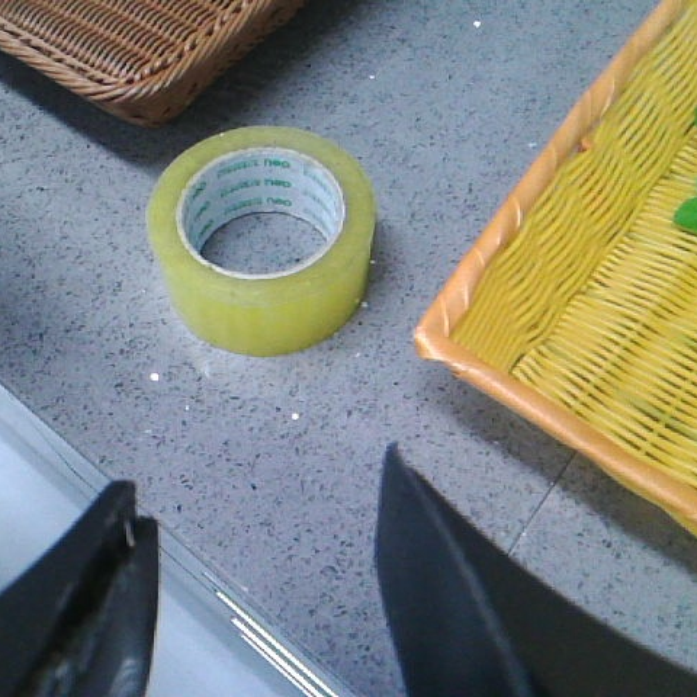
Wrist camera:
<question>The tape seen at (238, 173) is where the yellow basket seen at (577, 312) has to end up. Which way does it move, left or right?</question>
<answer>Left.</answer>
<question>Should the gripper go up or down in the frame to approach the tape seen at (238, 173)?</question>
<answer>Up.</answer>
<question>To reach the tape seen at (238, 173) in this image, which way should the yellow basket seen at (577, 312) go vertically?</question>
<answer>Up.</answer>
